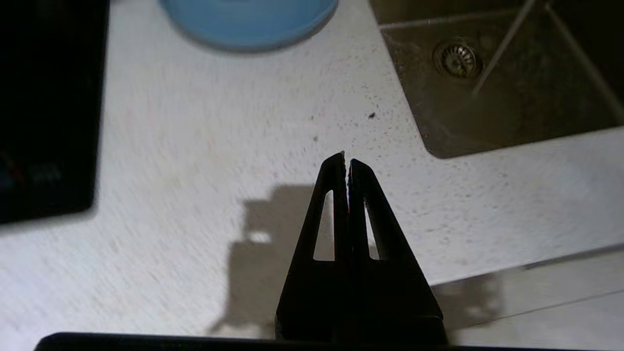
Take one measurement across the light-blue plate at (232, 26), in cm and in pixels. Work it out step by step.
Actual size ≈ 14.6 cm
Opposite edges: (175, 26), (322, 26)
Size in the image = 322 - 175 = 147 px
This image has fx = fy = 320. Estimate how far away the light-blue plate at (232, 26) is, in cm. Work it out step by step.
Depth = focal length × actual size / size in the image = 320 × 14.6 / 147 = 31.8 cm
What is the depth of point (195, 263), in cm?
22.9
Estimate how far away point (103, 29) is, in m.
0.30
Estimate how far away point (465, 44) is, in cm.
34.4
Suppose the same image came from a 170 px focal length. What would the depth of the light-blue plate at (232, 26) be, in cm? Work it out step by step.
Depth = focal length × actual size / size in the image = 170 × 14.6 / 147 = 16.9 cm
